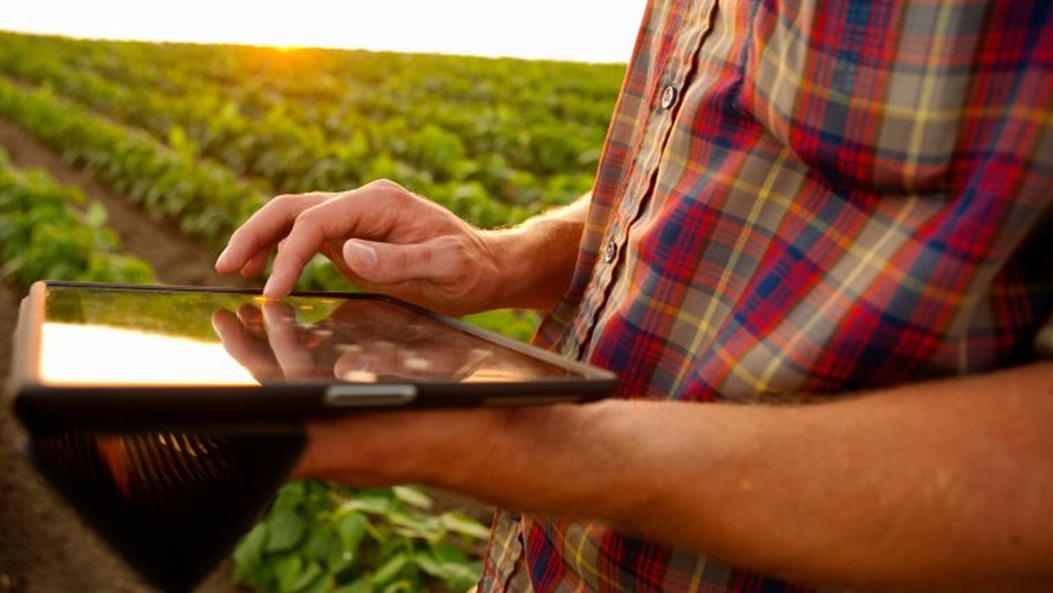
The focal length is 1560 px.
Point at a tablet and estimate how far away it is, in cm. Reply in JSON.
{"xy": [260, 357], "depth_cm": 64.2}
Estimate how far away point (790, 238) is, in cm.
70.9
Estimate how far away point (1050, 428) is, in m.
0.63
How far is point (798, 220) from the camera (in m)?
0.71
